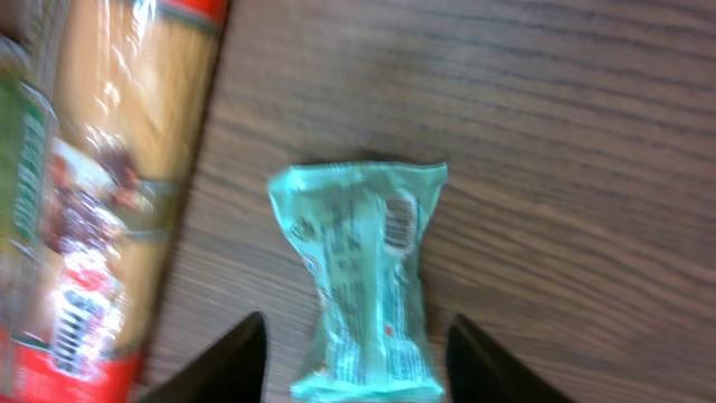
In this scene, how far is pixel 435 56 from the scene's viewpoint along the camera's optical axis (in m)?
0.167

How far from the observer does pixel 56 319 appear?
18.4 cm

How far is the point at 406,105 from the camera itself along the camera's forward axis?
175 mm

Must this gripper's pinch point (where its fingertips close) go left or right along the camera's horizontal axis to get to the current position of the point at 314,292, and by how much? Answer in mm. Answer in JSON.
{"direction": "left", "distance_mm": 23}

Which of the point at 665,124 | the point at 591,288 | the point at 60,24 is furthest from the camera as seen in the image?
the point at 591,288

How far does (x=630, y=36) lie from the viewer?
157 mm

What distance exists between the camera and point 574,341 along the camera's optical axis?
0.665ft

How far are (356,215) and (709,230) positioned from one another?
0.176 m

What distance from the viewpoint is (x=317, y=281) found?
16.8 centimetres

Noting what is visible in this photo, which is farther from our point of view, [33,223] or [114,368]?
[114,368]

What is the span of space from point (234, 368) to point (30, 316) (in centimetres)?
18.7

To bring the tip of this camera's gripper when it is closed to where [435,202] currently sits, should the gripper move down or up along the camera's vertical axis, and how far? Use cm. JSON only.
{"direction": "up", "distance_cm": 3.4}

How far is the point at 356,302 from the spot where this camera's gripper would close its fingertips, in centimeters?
7.1

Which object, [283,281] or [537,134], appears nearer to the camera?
[537,134]

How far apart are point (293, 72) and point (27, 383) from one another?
0.223 meters

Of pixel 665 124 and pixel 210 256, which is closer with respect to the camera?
pixel 665 124

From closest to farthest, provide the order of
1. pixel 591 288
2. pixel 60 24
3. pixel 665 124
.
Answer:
1. pixel 60 24
2. pixel 665 124
3. pixel 591 288

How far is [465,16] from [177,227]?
18.6cm

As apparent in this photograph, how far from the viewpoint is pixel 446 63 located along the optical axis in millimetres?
168

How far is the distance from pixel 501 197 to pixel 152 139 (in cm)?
16.8

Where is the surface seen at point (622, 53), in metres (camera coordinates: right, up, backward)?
(0.119, 0.065, -0.159)

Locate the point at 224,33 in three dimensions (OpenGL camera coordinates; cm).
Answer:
(-6.3, 8.0, -17.3)

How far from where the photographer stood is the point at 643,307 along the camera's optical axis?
193 millimetres

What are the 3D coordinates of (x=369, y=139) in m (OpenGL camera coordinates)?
(0.008, 0.030, -0.181)

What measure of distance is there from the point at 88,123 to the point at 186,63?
0.048m

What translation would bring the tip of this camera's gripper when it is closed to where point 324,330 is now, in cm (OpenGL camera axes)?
(-1.3, -2.6, -7.3)

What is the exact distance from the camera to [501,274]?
0.195 meters
